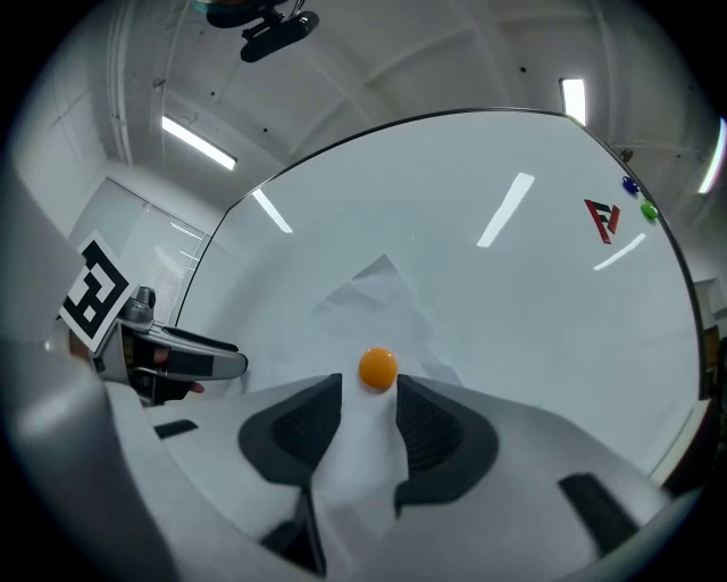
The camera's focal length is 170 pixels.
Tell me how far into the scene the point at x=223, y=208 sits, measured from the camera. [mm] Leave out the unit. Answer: 2103
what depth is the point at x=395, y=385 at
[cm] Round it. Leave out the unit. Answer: 11
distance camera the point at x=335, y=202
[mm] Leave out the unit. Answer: 237
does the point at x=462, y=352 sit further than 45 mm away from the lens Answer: Yes.
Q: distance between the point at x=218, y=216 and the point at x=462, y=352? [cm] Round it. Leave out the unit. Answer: 335
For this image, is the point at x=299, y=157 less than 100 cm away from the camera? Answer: No.
